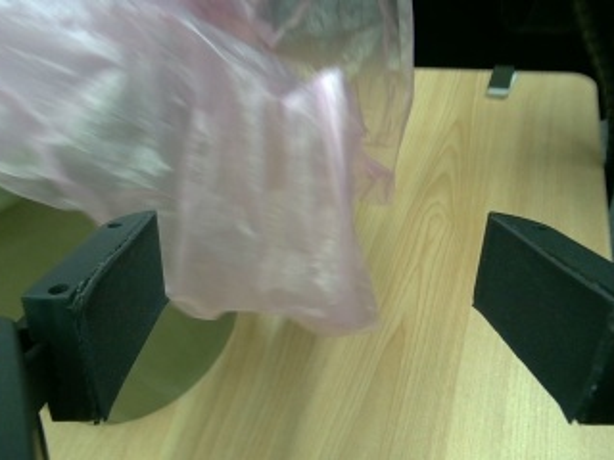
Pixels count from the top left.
Determine the distance from the spot at (580, 261) to the spot at (438, 275).
[1] 11.0 cm [2] 99.8 cm [3] 23.0 cm [4] 47.9 cm
Answer: [3] 23.0 cm
The spot at (438, 275) is how far from the camera?
[1] 30.2 cm [2] 6.6 cm [3] 14.1 cm [4] 64.7 cm
Answer: [1] 30.2 cm
How far does the spot at (208, 386) lie from the point of view of this shot?
[1] 3.8 cm [2] 7.2 cm [3] 26.8 cm [4] 13.9 cm
Answer: [3] 26.8 cm
